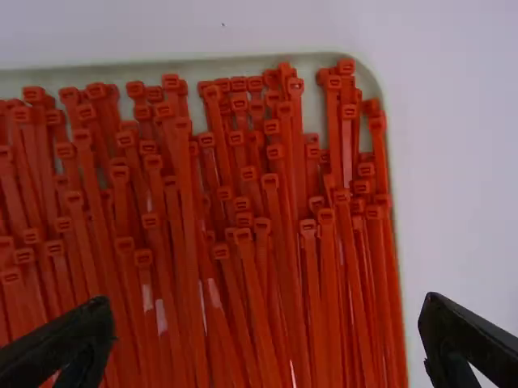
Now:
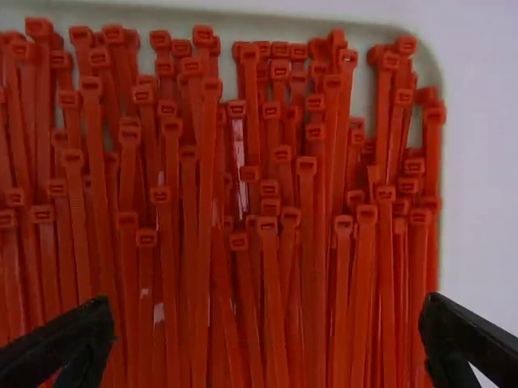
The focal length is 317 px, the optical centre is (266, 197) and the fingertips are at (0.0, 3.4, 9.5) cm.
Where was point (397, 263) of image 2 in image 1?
[360, 255]
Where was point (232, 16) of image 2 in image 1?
[193, 61]
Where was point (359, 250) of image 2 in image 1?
[324, 248]
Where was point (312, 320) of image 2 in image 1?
[291, 314]
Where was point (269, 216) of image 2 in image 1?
[243, 227]
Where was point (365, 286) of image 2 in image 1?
[333, 278]
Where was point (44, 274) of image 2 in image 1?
[62, 298]
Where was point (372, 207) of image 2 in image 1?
[330, 210]
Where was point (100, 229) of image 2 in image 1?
[104, 255]
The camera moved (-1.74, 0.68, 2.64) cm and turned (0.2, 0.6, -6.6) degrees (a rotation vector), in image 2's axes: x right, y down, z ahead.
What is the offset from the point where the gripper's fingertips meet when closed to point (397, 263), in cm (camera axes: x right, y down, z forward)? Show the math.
Match in image 1: (360, 255)
Lens distortion: small
Corrected for the turn = (360, 255) rotated by (-0.2, -0.6, 6.6) degrees = (349, 266)
Parallax in x = 349 - 397 = -48 px
Pixels from centre = 349 - 266 = 83 px
Depth = (focal length * move right - pixels from centre * move ahead) / parallax = (317 * (-1.74) - 83 * 2.64) / (-48) = (-551.58 - 219.12) / (-48) = -770.7 / (-48) = 16.1 cm
Right of the camera = (x - centre x) * depth / focal length = (397 - 266) * 16.1 / 317 = 6.7 cm
Down from the camera = (y - centre y) * depth / focal length = (263 - 197) * 16.1 / 317 = 3.4 cm
Offset = (right, down, depth) - fingertips = (6.7, 3.4, 16.1) - (0.0, 3.4, 9.5) = (6.7, 0.0, 6.6) cm
Is that point where the fingertips would close? no
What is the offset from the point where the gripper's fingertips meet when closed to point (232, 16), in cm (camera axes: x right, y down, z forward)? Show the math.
Match in image 1: (193, 61)
Lens distortion: small
Corrected for the turn = (193, 61) rotated by (-0.2, -0.6, 6.6) degrees = (206, 54)
Parallax in y = 54 - 16 = 38 px
Pixels from centre = 54 - 197 = -143 px
Depth = (focal length * move down - pixels from centre * move ahead) / parallax = (317 * 0.68 - (-143) * 2.64) / 38 = (215.56 - (-377.52)) / 38 = 593.08 / 38 = 15.6 cm
Right of the camera = (x - centre x) * depth / focal length = (232 - 266) * 15.6 / 317 = -1.7 cm
Down from the camera = (y - centre y) * depth / focal length = (16 - 197) * 15.6 / 317 = -8.9 cm
Offset = (right, down, depth) - fingertips = (-1.7, -8.9, 15.6) - (0.0, 3.4, 9.5) = (-1.7, -12.3, 6.1) cm
Is that point where the fingertips would close? no
